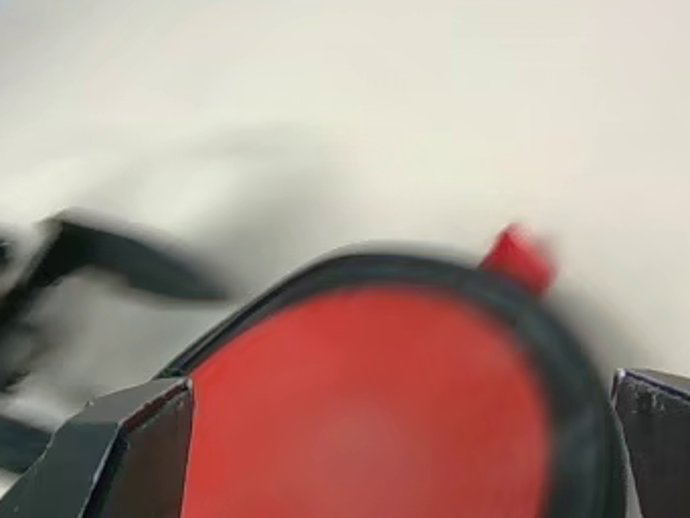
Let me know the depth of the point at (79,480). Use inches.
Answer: 2.7in.
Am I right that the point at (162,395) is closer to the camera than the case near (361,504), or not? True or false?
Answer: True
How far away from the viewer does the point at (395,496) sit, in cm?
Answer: Roughly 20.8cm.
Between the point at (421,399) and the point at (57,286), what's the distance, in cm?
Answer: My estimate is 15.4cm.
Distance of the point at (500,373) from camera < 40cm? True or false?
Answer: True
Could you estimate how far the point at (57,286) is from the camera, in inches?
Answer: I'd estimate 11.8in.
